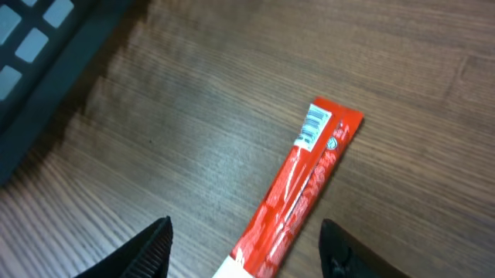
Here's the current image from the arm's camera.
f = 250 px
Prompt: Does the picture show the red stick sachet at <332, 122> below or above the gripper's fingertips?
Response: Above

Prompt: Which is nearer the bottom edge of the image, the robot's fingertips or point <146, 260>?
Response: Point <146, 260>

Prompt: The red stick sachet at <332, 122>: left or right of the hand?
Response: Right

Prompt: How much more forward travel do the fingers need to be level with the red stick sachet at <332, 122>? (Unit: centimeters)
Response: 8.7 centimeters

